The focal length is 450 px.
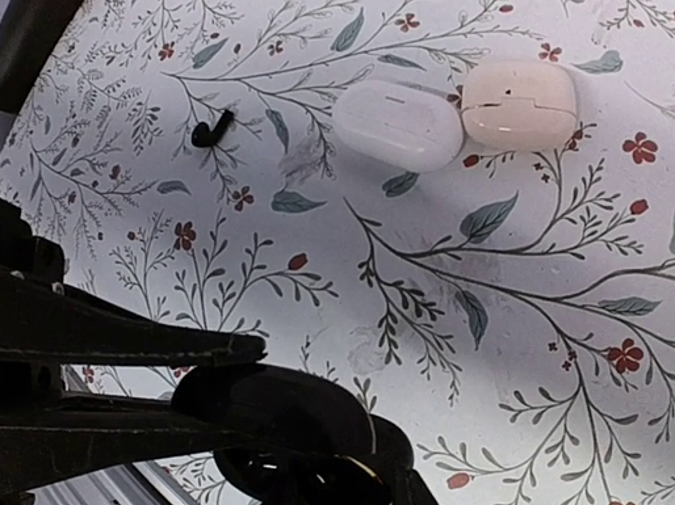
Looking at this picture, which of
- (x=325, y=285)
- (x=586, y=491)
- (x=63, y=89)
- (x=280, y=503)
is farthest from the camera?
(x=63, y=89)

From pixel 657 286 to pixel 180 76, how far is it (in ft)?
1.060

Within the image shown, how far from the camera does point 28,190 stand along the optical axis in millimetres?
362

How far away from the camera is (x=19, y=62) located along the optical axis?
1.272ft

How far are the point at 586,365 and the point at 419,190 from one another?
4.40 inches

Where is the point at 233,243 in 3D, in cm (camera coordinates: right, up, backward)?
(-5.9, 0.5, -24.8)

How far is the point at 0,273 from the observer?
0.251ft

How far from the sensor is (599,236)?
0.175 m

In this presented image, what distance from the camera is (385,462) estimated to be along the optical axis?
0.088 meters

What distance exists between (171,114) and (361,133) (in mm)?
161

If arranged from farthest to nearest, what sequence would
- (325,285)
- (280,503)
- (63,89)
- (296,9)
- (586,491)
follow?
1. (63,89)
2. (296,9)
3. (325,285)
4. (586,491)
5. (280,503)

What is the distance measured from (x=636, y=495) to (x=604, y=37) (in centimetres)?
22.3

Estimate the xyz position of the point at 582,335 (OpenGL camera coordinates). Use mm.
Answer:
(105, -35, -170)

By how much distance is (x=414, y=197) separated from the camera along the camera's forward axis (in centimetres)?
21.2

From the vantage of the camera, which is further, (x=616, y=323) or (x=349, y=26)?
(x=349, y=26)

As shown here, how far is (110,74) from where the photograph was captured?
13.45 inches

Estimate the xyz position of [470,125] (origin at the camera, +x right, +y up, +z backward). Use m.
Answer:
(0.060, 0.057, -0.190)

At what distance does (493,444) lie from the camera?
175mm

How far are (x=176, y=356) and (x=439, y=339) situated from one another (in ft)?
0.437

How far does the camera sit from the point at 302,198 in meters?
0.236

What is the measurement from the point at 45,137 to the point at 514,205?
1.375 ft

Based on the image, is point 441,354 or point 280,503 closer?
point 280,503

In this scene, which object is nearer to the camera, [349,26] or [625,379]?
[625,379]
